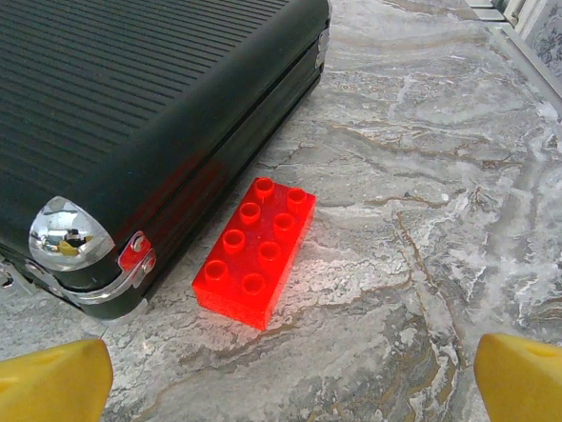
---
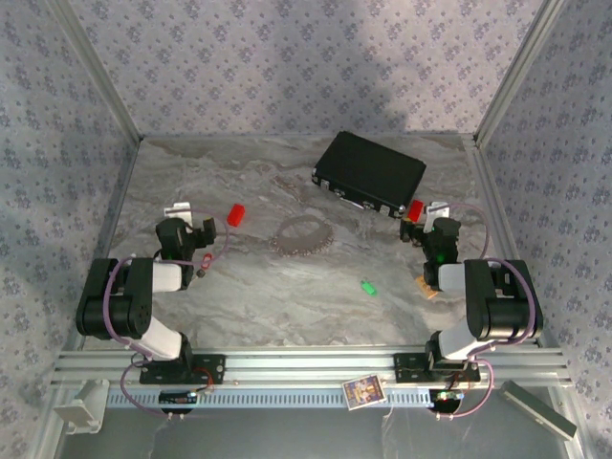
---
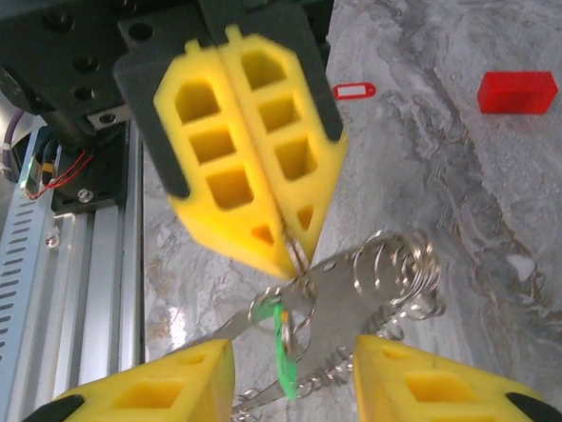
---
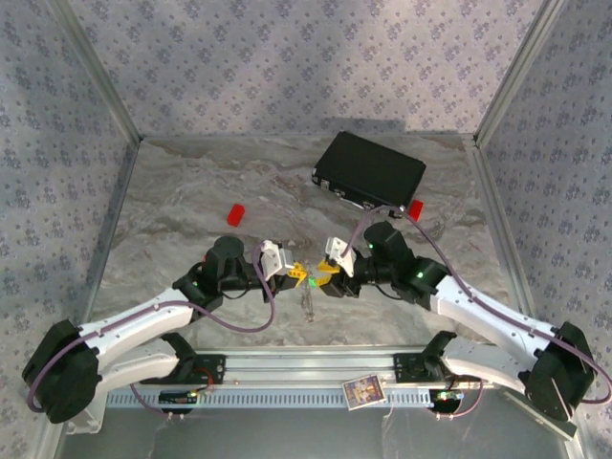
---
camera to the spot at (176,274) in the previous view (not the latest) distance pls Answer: 31 centimetres
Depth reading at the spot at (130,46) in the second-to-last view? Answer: 10 centimetres
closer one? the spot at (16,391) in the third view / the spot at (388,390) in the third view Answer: the spot at (388,390) in the third view
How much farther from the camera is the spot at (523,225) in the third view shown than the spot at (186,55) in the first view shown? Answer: 14 centimetres
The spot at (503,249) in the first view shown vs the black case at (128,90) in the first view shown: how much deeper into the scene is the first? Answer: 4 centimetres
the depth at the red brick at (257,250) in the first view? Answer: 15 centimetres
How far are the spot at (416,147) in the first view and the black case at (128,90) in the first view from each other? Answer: 17 centimetres
